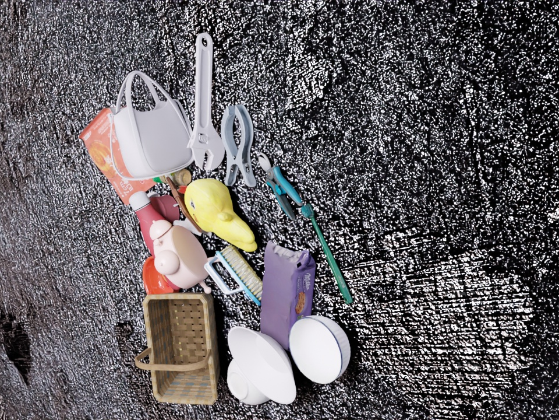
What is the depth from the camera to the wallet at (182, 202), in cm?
116.9
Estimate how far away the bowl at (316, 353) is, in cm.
94.7
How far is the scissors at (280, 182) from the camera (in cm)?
99.4
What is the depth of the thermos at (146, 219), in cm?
122.2
